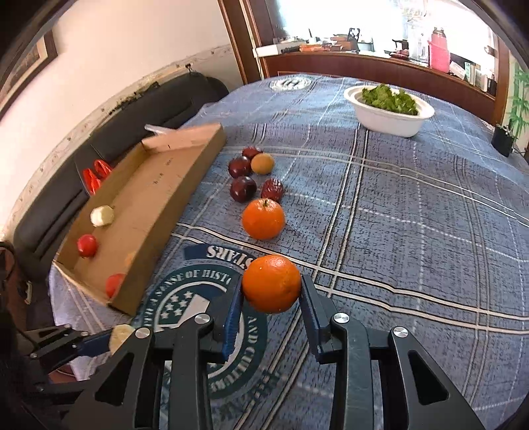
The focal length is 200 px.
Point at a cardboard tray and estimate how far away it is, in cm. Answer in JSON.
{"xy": [149, 189], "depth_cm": 27.2}
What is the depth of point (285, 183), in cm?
21.9
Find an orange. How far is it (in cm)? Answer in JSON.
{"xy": [270, 279], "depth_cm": 10.2}
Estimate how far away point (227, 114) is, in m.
0.408
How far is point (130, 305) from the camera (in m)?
0.146
